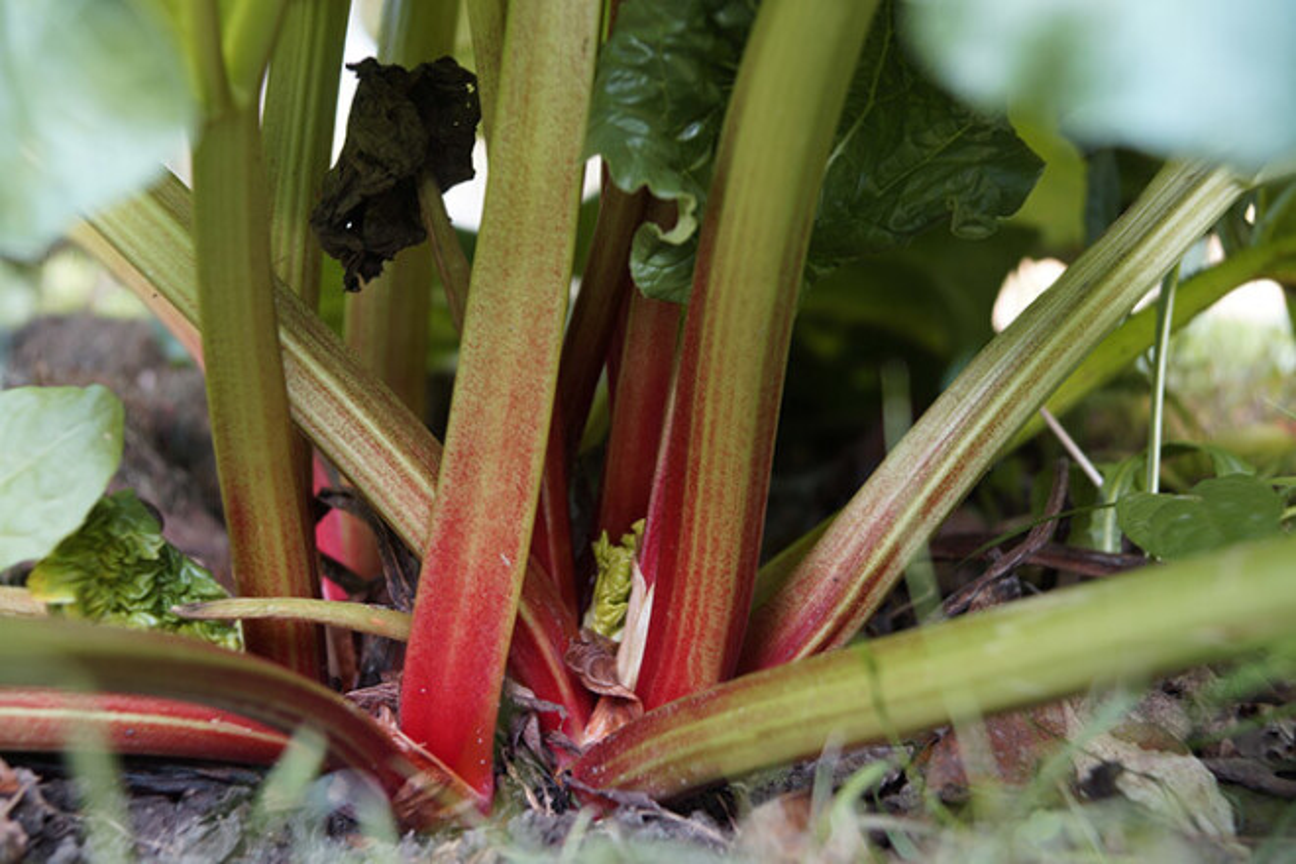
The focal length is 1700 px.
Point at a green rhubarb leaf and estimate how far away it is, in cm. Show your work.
Position in the image: (128, 574)
Endpoints: (57, 546), (240, 631)
Span in pixels = √((240 - 57)² + (631 - 546)²) = 202 px
Actual span ≈ 5.7 cm
Distance = focal length × actual span / span in pixels = 1700 × 5.7 / 202 = 48.0 cm
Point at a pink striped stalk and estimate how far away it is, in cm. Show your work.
Position in the image: (978, 421)
Endpoints: (751, 668), (1210, 169)
Span in pixels = √((1210 - 751)² + (668 - 169)²) = 678 px
Actual span ≈ 19.1 cm
Distance = focal length × actual span / span in pixels = 1700 × 19.1 / 678 = 47.9 cm
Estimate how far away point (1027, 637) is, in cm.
37.3
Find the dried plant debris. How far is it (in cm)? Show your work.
Position in the image: (395, 160)
Endpoints: (346, 287), (446, 57)
Span in pixels = √((446 - 346)² + (287 - 57)²) = 251 px
Actual span ≈ 7.4 cm
Distance = focal length × actual span / span in pixels = 1700 × 7.4 / 251 = 50.1 cm
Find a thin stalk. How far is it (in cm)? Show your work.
Position in the image: (248, 385)
Endpoints: (216, 114), (291, 668)
Span in pixels = √((291 - 216)² + (668 - 114)²) = 559 px
Actual span ≈ 14.5 cm
Distance = focal length × actual span / span in pixels = 1700 × 14.5 / 559 = 44.1 cm
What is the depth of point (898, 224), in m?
0.508
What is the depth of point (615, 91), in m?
0.447
